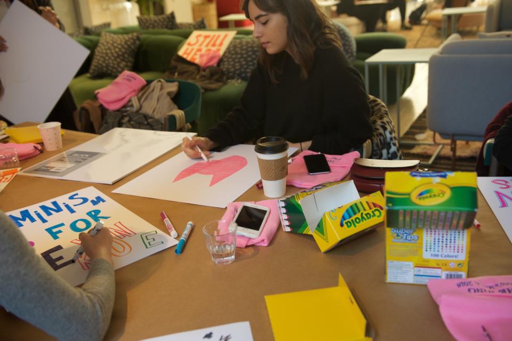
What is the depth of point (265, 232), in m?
1.07
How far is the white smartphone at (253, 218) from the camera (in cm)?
108.2
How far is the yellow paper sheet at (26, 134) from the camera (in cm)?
186.3
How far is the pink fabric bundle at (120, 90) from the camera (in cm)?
289.3
